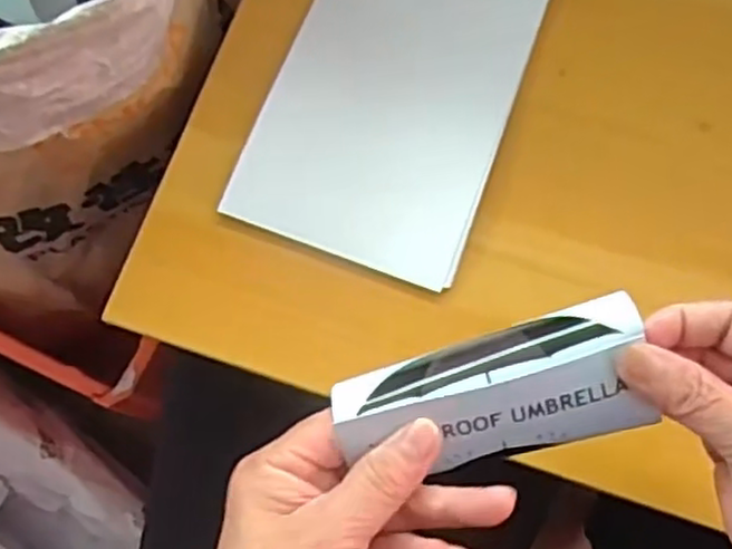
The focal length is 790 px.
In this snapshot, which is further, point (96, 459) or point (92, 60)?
point (96, 459)

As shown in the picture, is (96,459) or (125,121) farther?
(96,459)

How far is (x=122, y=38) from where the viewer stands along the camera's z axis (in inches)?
14.50

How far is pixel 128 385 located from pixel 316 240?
0.310 metres

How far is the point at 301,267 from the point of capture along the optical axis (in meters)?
0.397

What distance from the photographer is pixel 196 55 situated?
1.494ft

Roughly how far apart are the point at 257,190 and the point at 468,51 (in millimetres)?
131

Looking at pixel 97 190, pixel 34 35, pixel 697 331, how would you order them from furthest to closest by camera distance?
pixel 97 190, pixel 34 35, pixel 697 331

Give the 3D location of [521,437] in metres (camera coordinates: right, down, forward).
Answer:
(0.059, 0.062, 0.297)

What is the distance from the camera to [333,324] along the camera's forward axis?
1.278 ft

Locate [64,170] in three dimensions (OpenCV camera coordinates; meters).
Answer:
(-0.173, -0.060, 0.451)

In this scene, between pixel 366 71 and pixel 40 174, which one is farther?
pixel 40 174

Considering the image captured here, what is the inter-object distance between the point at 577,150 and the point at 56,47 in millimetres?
258

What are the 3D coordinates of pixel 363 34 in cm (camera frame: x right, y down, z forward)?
(-0.1, -12.4, 40.7)

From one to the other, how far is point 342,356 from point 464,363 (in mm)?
100

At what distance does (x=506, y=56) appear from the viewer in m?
0.415

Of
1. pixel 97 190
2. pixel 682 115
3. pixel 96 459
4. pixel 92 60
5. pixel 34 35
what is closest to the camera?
pixel 34 35

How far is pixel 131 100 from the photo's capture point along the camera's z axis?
16.55 inches

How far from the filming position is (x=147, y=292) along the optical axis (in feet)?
1.274

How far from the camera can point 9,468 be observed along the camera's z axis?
0.780 metres

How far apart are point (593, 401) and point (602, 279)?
0.377 ft

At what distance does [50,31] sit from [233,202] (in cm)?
11.5

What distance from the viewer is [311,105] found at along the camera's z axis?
1.325ft
